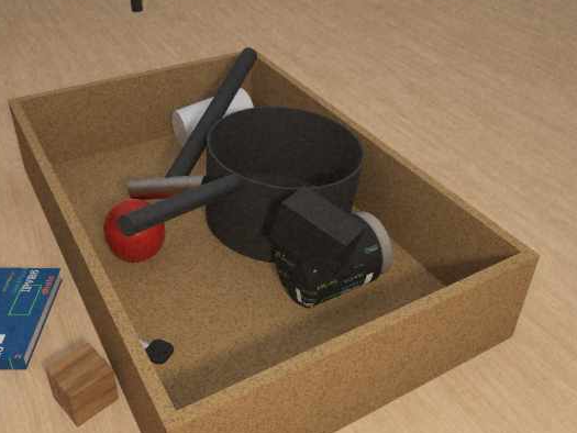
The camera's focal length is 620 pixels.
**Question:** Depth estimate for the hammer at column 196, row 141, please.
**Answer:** ~78.8 cm

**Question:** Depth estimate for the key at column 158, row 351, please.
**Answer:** ~66.4 cm

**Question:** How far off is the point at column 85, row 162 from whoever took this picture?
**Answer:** ~95.2 cm

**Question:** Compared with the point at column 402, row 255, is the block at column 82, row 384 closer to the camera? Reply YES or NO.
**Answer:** YES

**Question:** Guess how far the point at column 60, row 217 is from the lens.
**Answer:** ~68.1 cm

